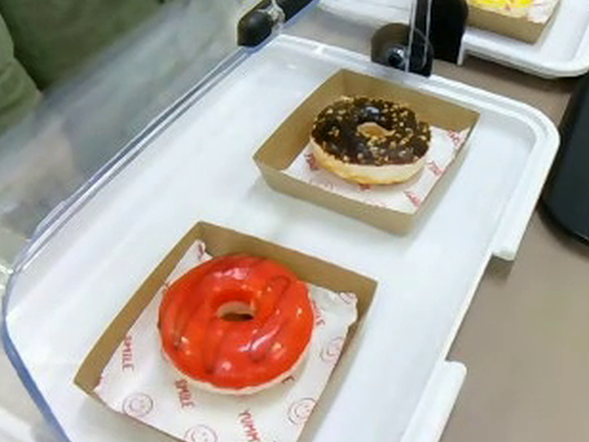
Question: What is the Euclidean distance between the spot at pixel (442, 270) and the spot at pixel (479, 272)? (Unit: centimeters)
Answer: 3.0 centimeters

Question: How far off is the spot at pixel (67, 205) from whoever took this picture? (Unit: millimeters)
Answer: 255 millimeters

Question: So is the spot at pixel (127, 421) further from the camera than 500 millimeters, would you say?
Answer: no

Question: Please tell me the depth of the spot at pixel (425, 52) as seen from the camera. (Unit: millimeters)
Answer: 578 millimeters

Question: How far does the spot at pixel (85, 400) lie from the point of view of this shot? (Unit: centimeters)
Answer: 39.6 centimeters

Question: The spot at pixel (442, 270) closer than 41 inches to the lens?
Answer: yes

